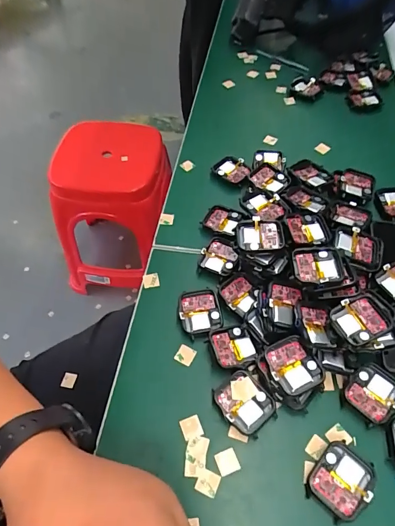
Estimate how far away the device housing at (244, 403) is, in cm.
30.0
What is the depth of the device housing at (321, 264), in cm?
33.4
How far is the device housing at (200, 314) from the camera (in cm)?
34.7
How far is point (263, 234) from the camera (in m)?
0.346
